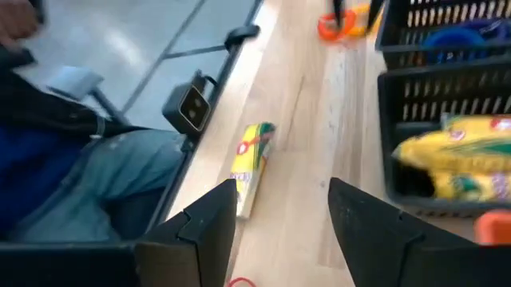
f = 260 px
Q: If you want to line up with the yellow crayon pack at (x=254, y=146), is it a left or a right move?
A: Left!
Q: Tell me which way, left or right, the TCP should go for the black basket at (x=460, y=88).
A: For the black basket at (x=460, y=88), it's right.
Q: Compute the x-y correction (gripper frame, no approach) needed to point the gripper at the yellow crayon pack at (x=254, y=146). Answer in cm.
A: Move 1.3 centimeters left and 3.1 centimeters down.
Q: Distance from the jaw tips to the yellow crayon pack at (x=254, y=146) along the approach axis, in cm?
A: Roughly 13.2 centimeters ahead of the tips.
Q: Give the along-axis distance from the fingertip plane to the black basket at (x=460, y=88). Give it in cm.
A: 10.3 centimeters or so.
